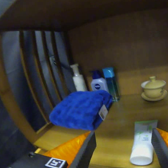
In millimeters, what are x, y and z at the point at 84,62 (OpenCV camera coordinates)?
(-2, -116, 560)

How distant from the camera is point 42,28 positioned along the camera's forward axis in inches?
16.90

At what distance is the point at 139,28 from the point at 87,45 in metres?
0.249

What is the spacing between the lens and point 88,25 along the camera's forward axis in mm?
486

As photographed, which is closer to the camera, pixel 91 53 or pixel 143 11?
pixel 143 11

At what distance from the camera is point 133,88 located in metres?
0.485

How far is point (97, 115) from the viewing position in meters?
0.337

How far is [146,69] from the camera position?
1.430 ft

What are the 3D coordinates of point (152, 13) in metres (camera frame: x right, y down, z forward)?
(0.249, -0.335, 0.335)

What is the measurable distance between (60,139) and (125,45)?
1.532 ft

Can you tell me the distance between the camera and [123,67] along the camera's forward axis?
1.576 feet

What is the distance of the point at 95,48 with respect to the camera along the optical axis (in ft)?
1.675

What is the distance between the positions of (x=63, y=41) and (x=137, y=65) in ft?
1.226

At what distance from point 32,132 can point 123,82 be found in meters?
0.435

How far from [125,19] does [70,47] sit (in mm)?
297

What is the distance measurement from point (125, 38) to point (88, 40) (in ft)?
0.568

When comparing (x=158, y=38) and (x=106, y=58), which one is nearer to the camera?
(x=158, y=38)

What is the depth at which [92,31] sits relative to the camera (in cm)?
48.8

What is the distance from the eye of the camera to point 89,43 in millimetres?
517

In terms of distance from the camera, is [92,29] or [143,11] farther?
[92,29]

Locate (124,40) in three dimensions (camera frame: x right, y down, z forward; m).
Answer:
(0.159, -0.209, 0.439)
